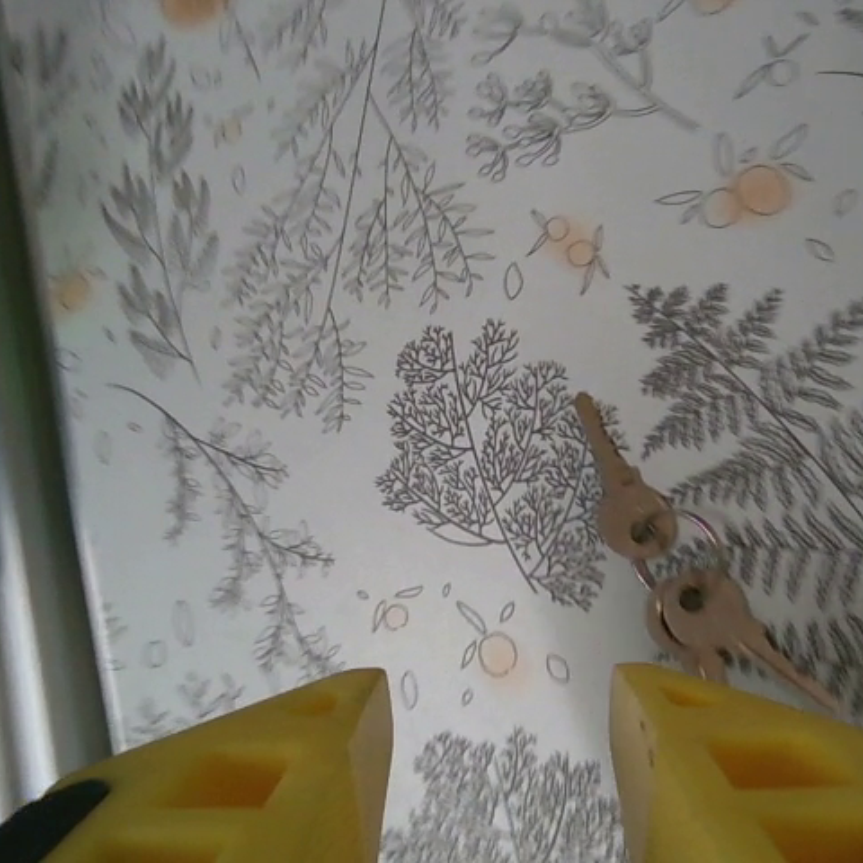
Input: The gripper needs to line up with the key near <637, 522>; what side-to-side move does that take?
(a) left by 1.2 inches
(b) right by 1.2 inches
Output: b
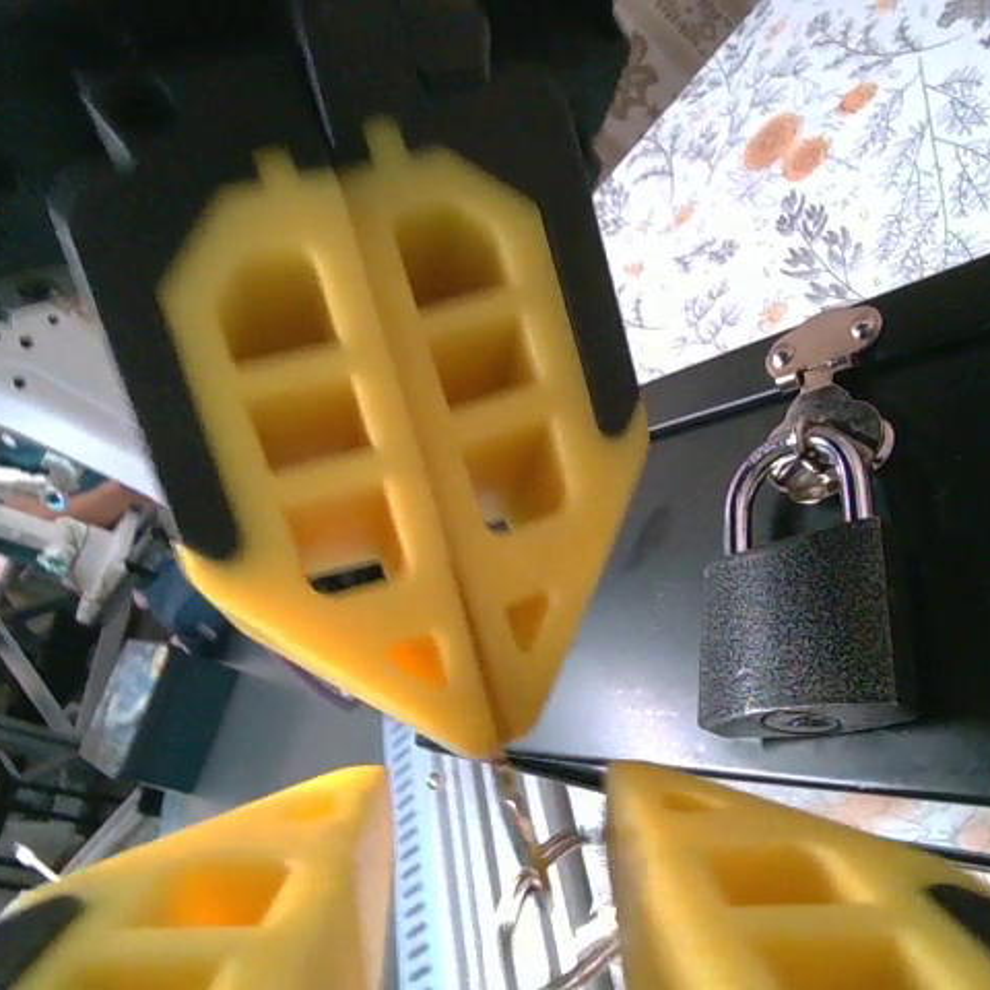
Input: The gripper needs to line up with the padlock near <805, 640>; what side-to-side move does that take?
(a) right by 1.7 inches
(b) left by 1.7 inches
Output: a
